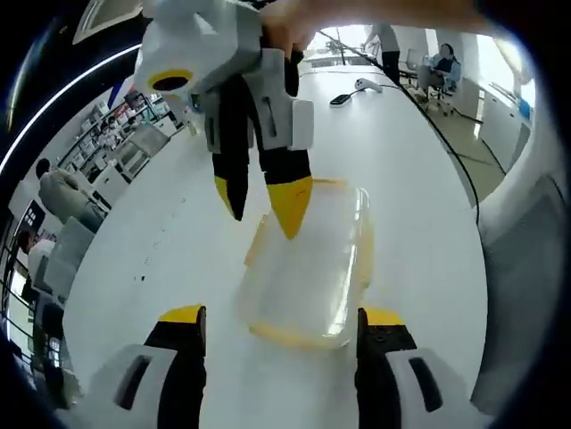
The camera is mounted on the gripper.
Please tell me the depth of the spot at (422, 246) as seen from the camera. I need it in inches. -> Around 8 inches.
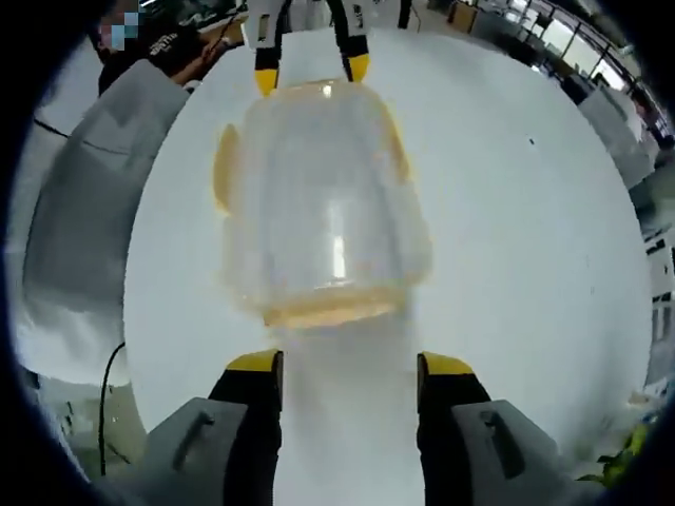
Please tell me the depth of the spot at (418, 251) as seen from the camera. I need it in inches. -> Around 7 inches.
